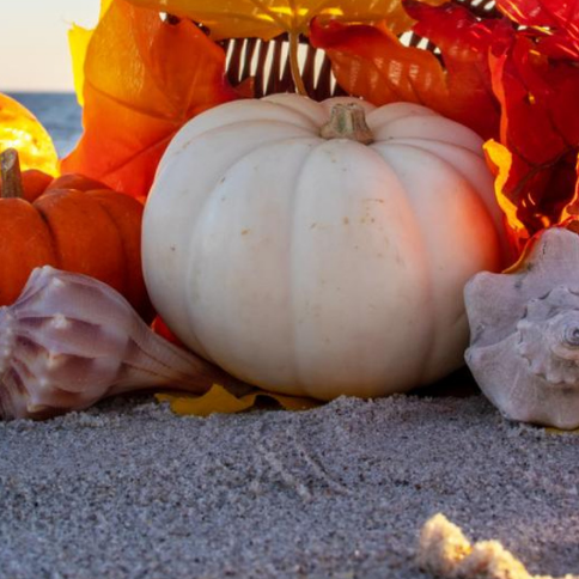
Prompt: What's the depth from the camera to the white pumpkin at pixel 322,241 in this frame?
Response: Somewhere near 48.8 cm.

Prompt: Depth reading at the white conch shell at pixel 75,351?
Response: The camera is 48.3 cm from the white conch shell at pixel 75,351.

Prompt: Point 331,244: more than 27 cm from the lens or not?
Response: yes

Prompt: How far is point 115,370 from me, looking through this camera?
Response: 49.2 cm or so.

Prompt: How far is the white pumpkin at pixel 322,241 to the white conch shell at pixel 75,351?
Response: The distance is about 7.4 cm.

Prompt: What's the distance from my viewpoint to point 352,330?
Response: Depth: 48.8 cm.

